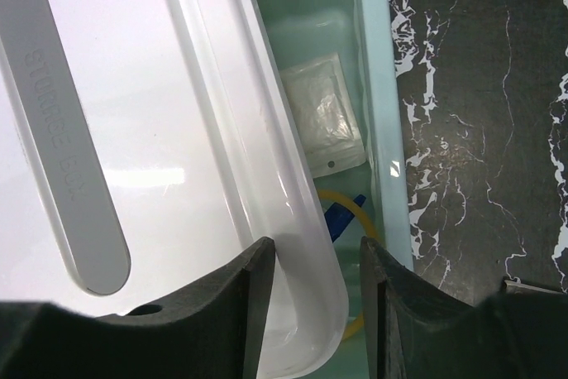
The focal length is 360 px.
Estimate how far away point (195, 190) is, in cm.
16.2
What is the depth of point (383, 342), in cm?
8.3
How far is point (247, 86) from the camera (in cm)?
15.0
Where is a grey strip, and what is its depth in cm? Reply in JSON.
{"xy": [83, 199], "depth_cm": 16.8}
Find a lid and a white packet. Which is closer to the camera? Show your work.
Lid: pixel (144, 171), depth: about 16.4 cm
White packet: pixel (312, 80), depth: about 30.2 cm
Depths: 16.4 < 30.2
Closer: lid
